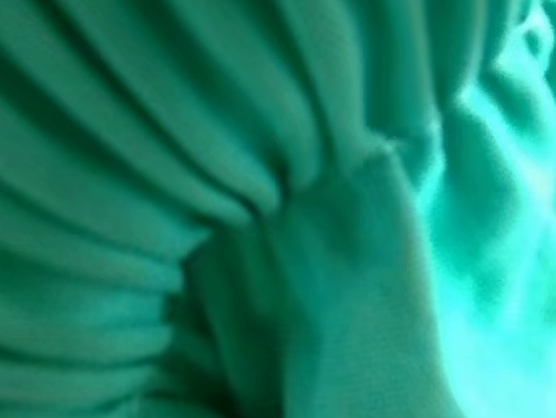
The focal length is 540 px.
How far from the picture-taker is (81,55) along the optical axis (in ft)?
0.303

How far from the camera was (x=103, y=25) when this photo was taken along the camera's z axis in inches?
3.57

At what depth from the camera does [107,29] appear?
91 millimetres

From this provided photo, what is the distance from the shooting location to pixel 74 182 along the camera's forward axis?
0.312ft

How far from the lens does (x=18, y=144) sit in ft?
0.306

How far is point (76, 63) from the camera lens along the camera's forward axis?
93mm

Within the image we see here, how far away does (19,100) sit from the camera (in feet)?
0.302

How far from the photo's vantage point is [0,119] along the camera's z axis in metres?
0.092

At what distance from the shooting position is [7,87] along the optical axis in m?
0.091
